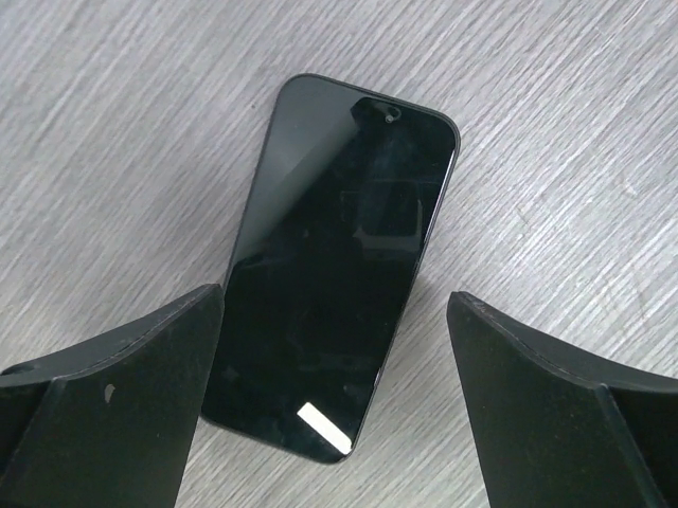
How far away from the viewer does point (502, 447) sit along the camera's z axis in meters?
0.101

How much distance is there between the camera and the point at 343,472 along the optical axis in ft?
0.577

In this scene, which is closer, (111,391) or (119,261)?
(111,391)

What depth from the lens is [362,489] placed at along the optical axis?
0.176m

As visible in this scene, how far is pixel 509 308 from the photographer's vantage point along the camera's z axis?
0.167 meters

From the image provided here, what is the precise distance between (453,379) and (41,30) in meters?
0.223

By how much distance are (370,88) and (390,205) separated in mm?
47

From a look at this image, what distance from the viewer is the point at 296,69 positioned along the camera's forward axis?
0.541 feet

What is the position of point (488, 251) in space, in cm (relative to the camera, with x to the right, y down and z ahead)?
(5.9, -0.1, 16.5)

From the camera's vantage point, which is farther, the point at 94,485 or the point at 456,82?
the point at 456,82

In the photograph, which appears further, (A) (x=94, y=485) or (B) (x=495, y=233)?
(B) (x=495, y=233)

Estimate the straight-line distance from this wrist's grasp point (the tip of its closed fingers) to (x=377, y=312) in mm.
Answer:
25

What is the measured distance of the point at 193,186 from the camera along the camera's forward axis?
17.1 centimetres

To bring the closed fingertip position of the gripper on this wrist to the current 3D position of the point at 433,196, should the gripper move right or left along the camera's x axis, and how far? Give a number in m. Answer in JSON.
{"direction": "right", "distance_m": 0.039}

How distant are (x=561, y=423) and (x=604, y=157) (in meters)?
0.126

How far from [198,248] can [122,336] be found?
0.253 ft

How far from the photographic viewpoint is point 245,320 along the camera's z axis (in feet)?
0.557

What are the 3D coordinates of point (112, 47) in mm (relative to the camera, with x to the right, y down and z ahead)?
(-94, -85, 169)

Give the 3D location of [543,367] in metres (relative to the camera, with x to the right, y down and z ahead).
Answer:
(0.041, 0.023, 0.082)

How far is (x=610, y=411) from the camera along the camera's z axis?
0.201ft

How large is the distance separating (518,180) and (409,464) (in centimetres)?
12.5

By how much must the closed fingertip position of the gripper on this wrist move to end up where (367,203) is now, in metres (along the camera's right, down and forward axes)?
(0.013, -0.037, 0.013)

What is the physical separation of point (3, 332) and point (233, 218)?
116 mm

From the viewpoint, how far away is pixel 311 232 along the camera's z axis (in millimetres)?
165

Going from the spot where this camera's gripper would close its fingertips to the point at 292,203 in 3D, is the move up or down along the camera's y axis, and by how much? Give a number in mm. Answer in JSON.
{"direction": "up", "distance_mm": 38}
